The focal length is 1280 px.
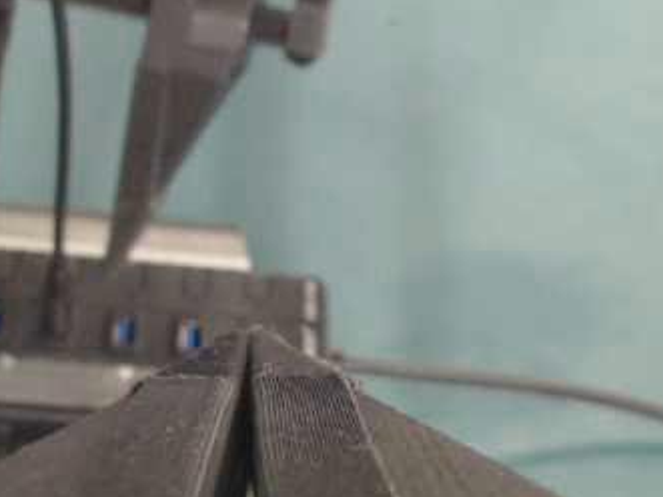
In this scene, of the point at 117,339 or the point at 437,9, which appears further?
the point at 437,9

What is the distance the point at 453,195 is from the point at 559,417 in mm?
116

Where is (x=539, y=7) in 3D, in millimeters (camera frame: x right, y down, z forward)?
(103, -119, 641)

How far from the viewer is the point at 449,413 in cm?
45.3

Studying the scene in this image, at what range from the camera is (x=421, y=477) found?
0.098 metres

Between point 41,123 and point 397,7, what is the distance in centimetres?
19.0

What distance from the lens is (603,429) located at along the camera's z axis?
1.511ft

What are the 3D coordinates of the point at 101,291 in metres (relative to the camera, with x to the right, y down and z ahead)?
(-0.073, 0.014, 0.399)

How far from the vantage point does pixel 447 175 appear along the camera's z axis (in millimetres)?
544

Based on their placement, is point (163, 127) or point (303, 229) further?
point (303, 229)

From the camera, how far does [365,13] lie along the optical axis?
2.015 feet

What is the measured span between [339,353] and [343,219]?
85mm

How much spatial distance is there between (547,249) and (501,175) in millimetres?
44

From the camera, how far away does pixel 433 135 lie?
561 millimetres

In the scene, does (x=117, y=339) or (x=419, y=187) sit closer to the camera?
(x=117, y=339)

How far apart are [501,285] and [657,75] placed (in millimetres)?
173

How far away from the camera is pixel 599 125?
584 millimetres

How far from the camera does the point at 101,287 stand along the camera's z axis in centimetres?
40.1

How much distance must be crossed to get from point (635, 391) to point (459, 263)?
8.5cm

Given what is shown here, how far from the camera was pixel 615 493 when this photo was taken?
442 mm

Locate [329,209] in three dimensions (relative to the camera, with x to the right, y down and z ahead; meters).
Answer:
(-0.001, -0.016, 0.517)
